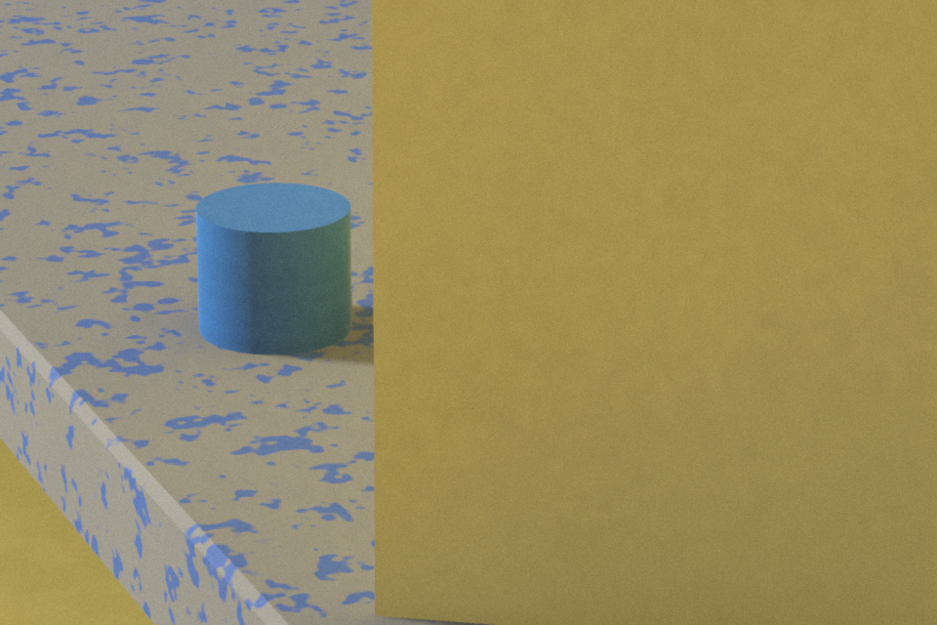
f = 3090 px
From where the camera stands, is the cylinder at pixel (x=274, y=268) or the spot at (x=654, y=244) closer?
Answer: the spot at (x=654, y=244)
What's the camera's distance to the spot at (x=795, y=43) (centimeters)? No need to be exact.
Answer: 47 cm
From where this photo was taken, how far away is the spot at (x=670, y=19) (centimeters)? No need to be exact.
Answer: 47 cm
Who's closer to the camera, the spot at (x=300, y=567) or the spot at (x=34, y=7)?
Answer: the spot at (x=300, y=567)
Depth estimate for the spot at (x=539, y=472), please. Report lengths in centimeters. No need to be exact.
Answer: 50 cm
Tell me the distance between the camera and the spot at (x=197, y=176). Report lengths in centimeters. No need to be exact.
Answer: 73 cm
